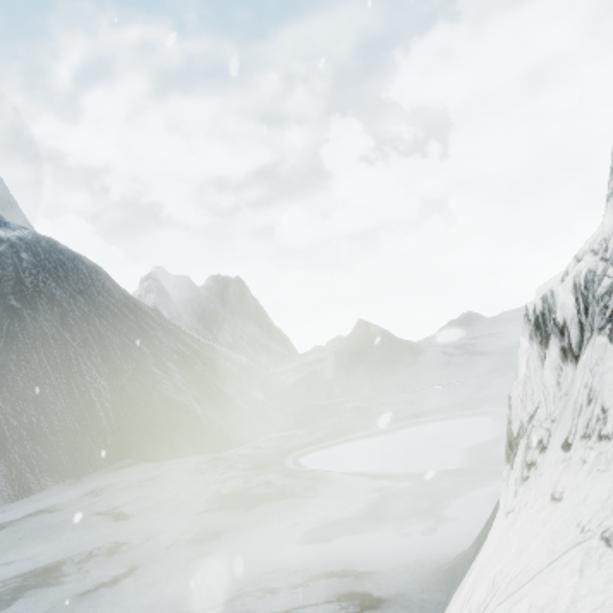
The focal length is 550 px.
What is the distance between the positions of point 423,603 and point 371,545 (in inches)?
91.6

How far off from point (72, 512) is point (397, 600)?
9.71 meters

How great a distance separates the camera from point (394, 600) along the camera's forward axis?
4.54m

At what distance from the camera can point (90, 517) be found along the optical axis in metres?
11.3

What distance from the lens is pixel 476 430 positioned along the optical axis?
43.5 ft

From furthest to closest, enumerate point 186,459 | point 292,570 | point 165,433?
point 165,433
point 186,459
point 292,570

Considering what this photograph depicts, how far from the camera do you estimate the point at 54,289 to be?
73.1 ft

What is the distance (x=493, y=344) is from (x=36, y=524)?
23.8 metres

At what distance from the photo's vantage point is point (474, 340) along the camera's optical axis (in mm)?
31659

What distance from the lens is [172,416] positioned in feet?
64.7

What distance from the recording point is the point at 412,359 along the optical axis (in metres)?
28.3

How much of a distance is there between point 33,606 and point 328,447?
31.7 feet

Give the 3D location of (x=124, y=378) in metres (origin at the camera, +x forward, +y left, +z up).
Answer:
(20.38, 6.77, -2.80)

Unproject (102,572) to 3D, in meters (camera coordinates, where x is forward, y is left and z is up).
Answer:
(7.32, 2.81, -3.70)

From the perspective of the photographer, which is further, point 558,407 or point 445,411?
point 445,411

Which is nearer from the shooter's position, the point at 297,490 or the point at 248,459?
the point at 297,490

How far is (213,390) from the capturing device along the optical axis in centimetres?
2272

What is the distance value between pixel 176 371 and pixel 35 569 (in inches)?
569

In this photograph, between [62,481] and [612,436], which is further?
[62,481]

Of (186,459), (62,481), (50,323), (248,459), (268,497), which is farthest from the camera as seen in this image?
(50,323)

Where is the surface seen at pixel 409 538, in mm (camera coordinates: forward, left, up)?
(6544, -1271, -2882)

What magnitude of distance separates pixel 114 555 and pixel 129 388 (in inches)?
503

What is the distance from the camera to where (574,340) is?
3072 millimetres
